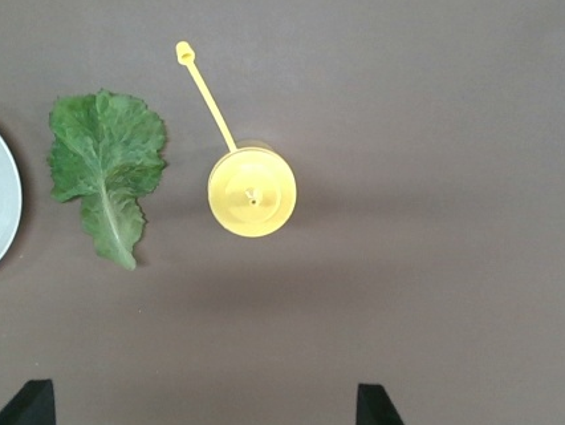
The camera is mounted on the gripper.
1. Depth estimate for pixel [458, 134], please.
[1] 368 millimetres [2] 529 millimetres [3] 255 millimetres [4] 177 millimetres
[2]
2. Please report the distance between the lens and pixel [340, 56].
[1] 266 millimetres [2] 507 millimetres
[2]
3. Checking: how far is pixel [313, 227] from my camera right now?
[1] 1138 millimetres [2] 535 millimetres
[2]
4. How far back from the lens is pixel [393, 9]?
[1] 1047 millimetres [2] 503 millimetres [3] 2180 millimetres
[2]
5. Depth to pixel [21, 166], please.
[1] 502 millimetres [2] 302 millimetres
[1]
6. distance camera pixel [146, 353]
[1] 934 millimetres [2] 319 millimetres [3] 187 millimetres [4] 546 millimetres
[4]
